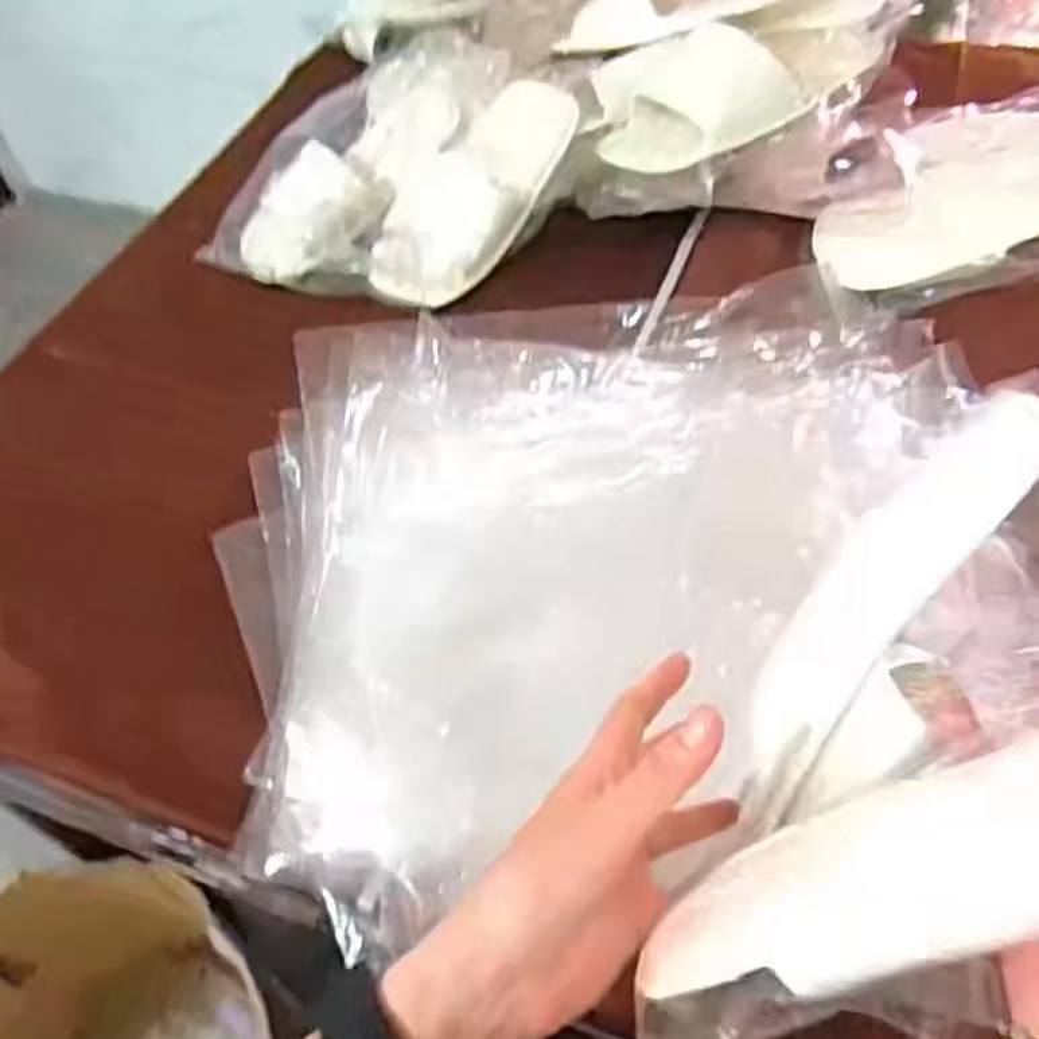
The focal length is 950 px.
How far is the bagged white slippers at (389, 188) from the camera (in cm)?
80.4
